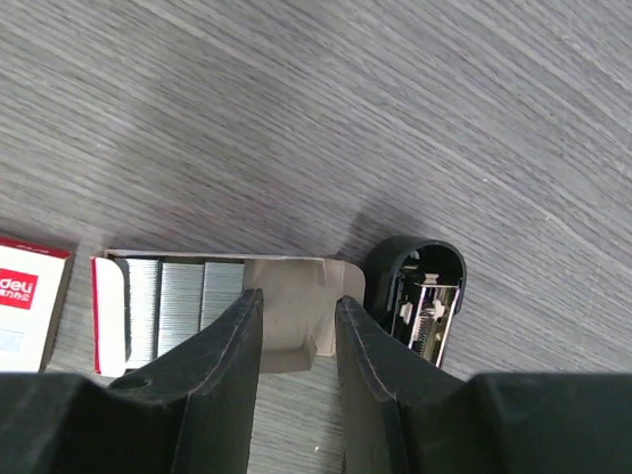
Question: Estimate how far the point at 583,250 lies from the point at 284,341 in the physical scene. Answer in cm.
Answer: My estimate is 13 cm.

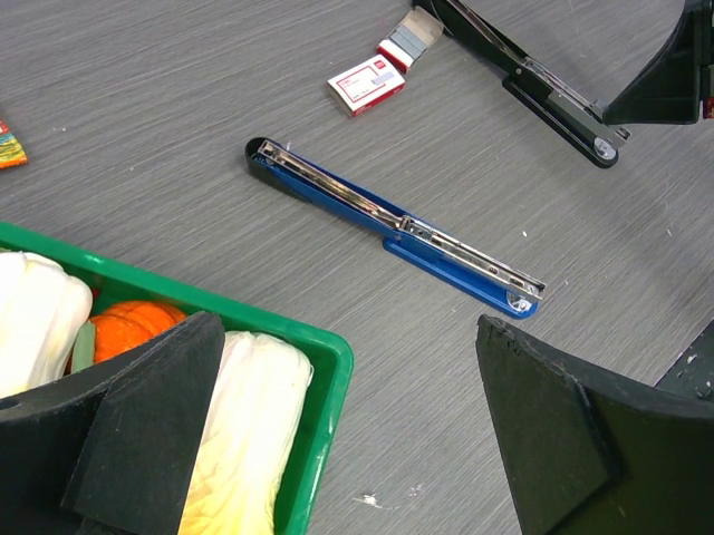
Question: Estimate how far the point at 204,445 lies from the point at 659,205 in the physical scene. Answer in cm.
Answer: My estimate is 52 cm.

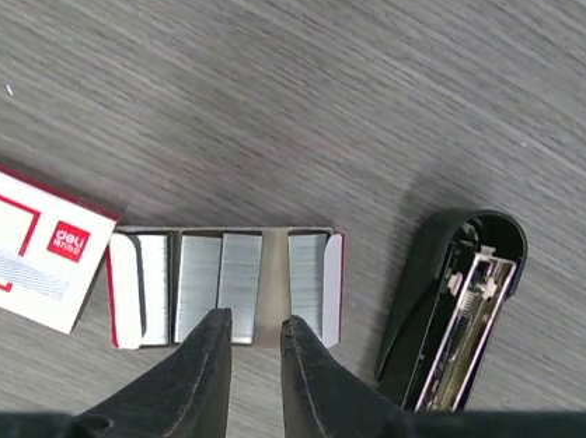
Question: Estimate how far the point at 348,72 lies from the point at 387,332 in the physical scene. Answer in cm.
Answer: My estimate is 9 cm.

